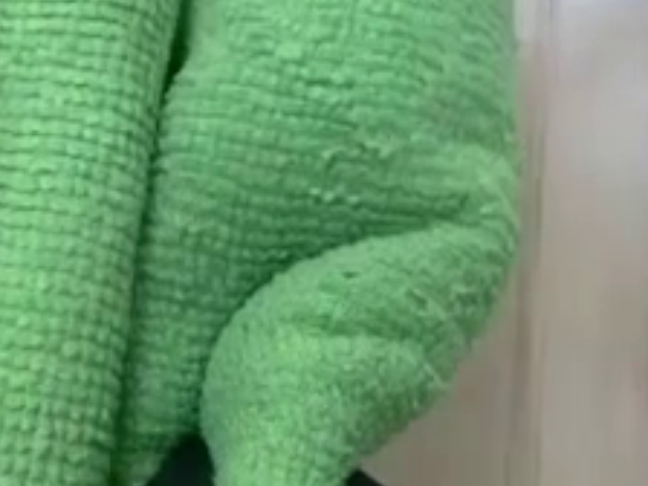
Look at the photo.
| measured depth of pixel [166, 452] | 98 millimetres |
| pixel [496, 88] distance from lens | 117 millimetres |
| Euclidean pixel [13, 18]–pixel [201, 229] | 31 millimetres |
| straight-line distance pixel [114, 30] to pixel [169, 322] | 33 millimetres |
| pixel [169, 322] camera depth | 101 millimetres |
